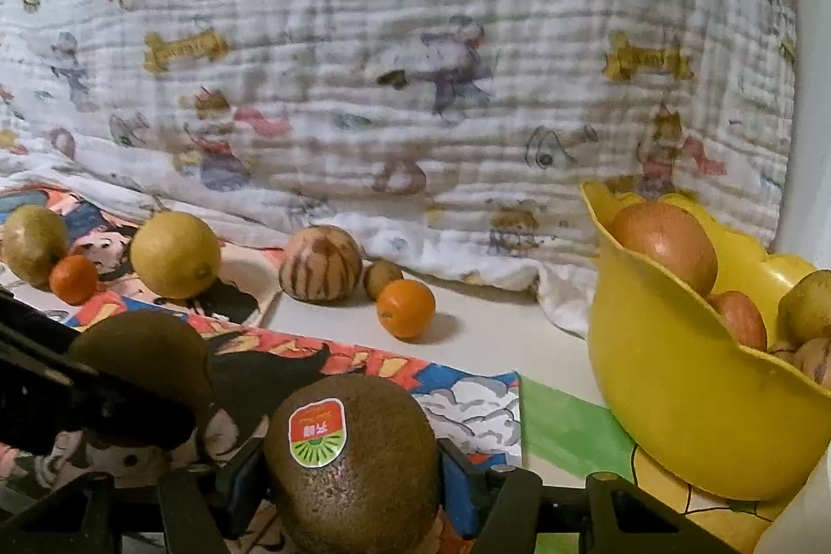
The width across the striped tan melon at x=322, y=262 works out to 4.9 cm.
Going straight from the striped tan melon at x=322, y=262 to the red-green sticker at x=315, y=425 covers 17.0 cm.
